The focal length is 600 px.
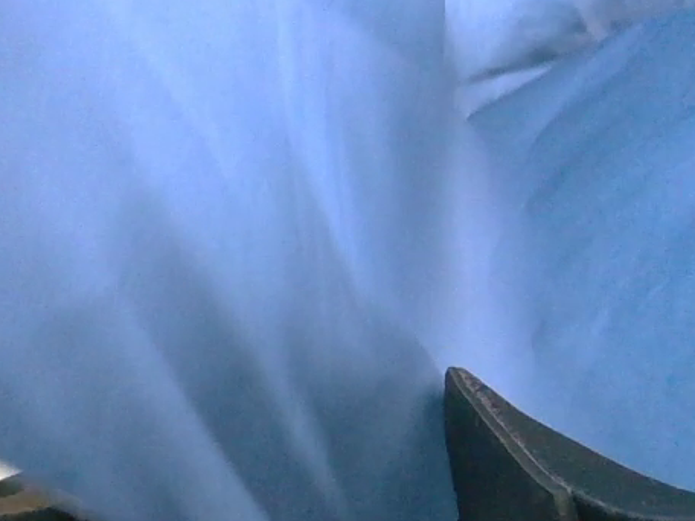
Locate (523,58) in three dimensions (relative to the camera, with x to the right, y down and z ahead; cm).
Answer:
(6.9, -7.8, 24.0)

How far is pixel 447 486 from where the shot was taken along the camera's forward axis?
147 millimetres

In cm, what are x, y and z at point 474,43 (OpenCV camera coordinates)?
(4.8, -8.2, 23.4)

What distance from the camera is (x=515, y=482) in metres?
0.09

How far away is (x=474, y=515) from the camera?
4.44 inches

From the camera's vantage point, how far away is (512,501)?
0.288 ft

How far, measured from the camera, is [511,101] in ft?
0.77

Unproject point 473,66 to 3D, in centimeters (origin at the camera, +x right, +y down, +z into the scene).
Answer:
(4.8, -7.4, 23.4)

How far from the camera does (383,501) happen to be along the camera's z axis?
0.450 ft

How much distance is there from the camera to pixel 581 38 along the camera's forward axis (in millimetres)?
241

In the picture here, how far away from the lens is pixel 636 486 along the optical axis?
7.6 centimetres

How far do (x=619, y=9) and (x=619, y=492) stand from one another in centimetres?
22.3

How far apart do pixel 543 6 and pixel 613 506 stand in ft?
0.73

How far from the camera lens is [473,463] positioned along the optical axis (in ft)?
0.38
